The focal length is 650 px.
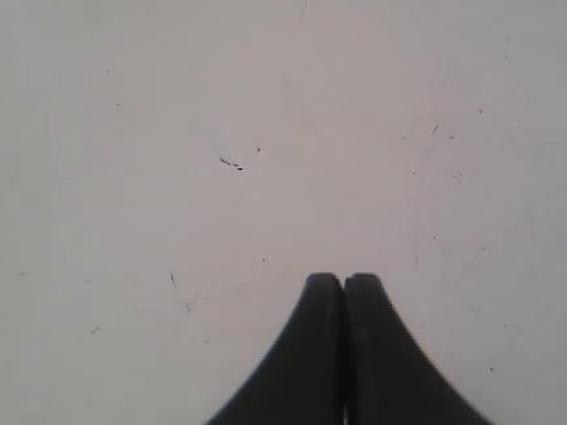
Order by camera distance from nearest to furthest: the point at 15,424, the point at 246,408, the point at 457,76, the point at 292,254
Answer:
the point at 246,408
the point at 15,424
the point at 292,254
the point at 457,76

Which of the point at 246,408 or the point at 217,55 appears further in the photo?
the point at 217,55

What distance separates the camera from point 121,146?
0.301 m

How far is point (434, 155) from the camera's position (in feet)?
0.979

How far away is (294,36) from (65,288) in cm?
19.1

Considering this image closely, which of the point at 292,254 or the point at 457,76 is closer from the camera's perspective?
the point at 292,254

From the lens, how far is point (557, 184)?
287 millimetres

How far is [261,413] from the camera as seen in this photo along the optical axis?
0.251ft

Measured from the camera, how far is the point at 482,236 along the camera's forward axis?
267 millimetres

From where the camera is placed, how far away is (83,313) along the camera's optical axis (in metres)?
0.242

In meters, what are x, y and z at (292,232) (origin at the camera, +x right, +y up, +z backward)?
(0.004, -0.008, -0.267)

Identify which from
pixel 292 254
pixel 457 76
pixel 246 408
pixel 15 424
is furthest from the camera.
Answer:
pixel 457 76

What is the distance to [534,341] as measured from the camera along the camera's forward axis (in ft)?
0.772

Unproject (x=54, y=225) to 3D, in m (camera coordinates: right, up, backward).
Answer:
(-0.091, -0.005, -0.269)

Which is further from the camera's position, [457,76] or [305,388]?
[457,76]

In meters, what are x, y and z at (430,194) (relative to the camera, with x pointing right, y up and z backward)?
(0.065, 0.008, -0.283)

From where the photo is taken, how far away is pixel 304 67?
34.3 centimetres

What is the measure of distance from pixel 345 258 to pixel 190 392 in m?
0.077

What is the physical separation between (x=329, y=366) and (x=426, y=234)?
0.188 metres

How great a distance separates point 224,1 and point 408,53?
11.7 cm

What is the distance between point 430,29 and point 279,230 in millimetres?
177

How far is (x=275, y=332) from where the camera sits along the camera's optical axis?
23.7cm

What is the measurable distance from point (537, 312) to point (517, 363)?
0.080 feet
